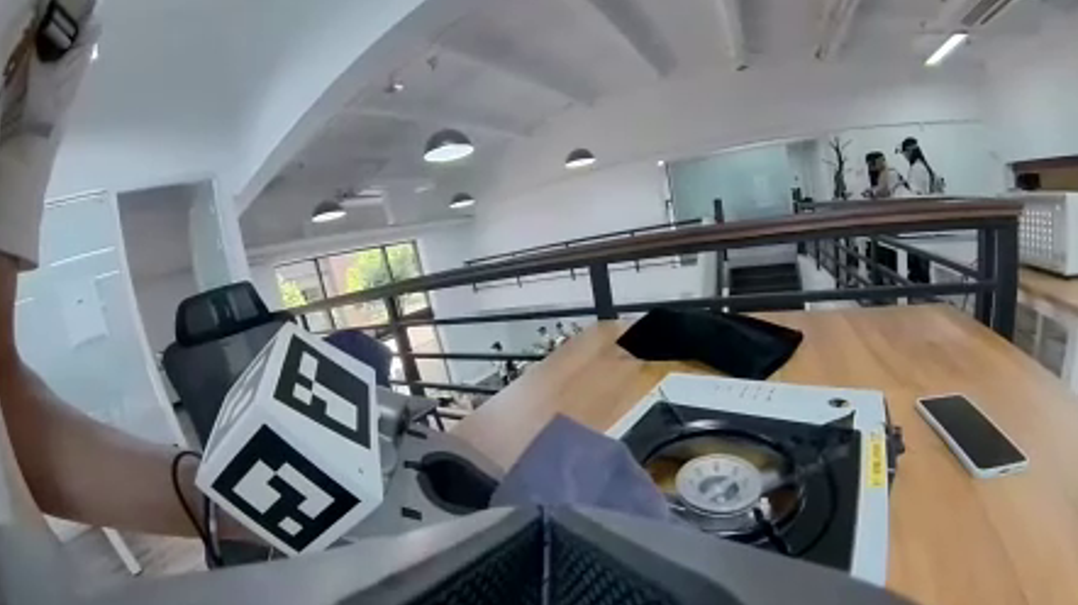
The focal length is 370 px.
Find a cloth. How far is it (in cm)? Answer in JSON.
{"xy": [745, 347], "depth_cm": 60.0}
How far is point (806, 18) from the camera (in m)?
3.424
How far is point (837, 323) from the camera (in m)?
0.708
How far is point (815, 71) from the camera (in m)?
4.272
